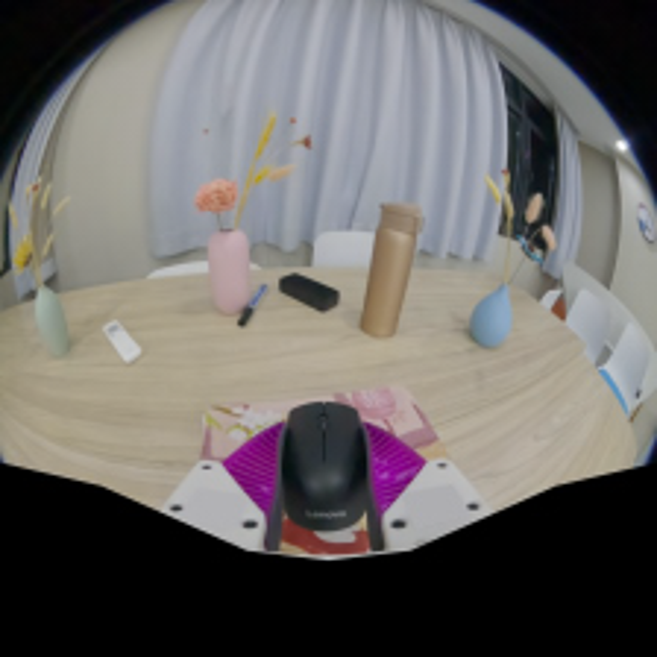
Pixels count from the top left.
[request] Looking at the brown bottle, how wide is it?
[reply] 52 millimeters
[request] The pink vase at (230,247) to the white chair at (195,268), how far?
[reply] 316 millimeters
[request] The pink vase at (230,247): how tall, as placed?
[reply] 144 millimeters
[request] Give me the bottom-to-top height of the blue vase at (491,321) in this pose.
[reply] 112 millimeters
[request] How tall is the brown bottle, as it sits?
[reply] 210 millimeters
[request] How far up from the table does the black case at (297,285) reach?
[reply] 35 millimeters
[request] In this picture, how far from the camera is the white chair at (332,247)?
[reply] 976 millimeters
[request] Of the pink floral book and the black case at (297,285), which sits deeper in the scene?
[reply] The black case
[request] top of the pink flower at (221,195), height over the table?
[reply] 230 millimeters
